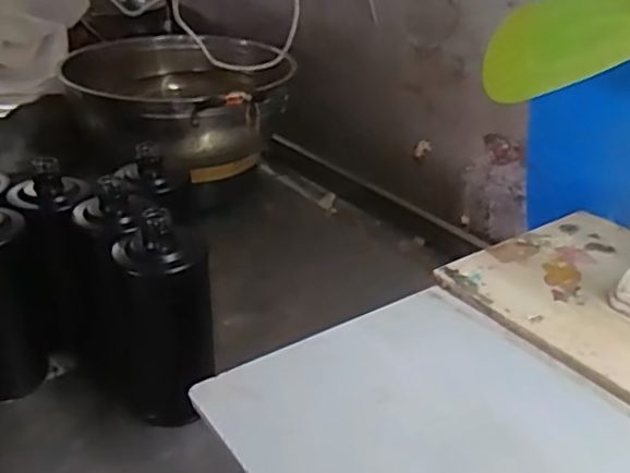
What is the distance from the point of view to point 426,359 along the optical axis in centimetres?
47.6

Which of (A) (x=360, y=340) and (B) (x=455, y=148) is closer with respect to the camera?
(A) (x=360, y=340)

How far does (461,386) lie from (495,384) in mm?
25

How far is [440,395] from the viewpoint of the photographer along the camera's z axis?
1.462 feet

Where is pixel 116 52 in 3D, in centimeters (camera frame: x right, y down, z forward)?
(-31.4, -29.0, 102.0)

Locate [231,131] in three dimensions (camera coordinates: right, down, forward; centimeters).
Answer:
(-10.8, -13.7, 84.1)

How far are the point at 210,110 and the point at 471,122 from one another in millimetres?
317

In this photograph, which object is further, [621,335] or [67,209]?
[67,209]

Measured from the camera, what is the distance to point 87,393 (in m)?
0.626

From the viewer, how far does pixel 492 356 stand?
18.89 inches

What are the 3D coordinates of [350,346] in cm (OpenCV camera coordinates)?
(2.7, 8.3, 48.9)

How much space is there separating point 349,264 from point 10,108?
1.779 feet

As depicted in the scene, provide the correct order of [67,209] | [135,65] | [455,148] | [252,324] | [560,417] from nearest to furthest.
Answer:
1. [560,417]
2. [67,209]
3. [252,324]
4. [455,148]
5. [135,65]

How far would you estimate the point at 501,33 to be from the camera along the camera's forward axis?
0.488 m

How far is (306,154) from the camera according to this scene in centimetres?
97.9

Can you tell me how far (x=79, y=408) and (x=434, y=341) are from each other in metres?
0.344

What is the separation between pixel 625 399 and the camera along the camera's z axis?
443 mm

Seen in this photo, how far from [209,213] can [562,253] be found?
500mm

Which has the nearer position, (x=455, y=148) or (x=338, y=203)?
(x=455, y=148)

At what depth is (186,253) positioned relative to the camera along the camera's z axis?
1.741ft

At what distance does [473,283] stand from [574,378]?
122mm

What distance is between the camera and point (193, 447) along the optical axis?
0.569 m

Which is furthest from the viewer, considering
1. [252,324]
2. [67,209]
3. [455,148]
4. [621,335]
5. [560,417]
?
[455,148]
